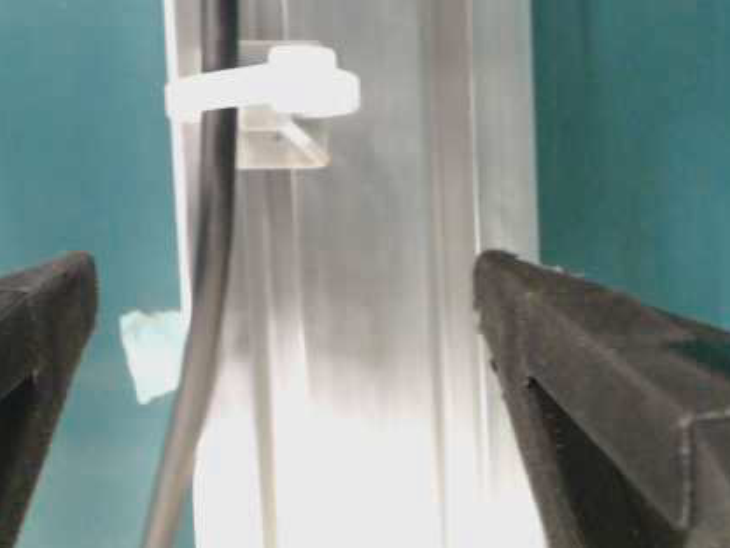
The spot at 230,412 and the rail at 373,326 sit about one inch from each other.
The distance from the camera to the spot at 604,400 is four inches.
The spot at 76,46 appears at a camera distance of eight inches.
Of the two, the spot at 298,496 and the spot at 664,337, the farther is the spot at 298,496.
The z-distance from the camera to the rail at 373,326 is eight inches.
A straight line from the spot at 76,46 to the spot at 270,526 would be four inches long.
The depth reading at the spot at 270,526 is eight inches.
